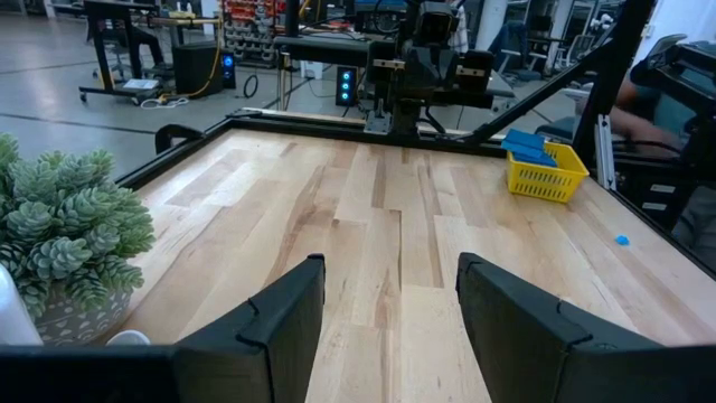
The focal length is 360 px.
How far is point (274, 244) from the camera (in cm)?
40.7
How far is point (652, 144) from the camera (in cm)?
81.0
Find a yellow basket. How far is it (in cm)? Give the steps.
Location: (538, 180)
Opposite edges: (508, 163), (584, 177)
Size in the image = sqrt((584 - 508)^2 + (177 - 163)^2) = 77 px
Actual size: about 11.0 cm
Distance = focal length * actual size / size in the image = 360 * 11.0 / 77 = 51.4 cm
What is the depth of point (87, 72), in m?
4.834
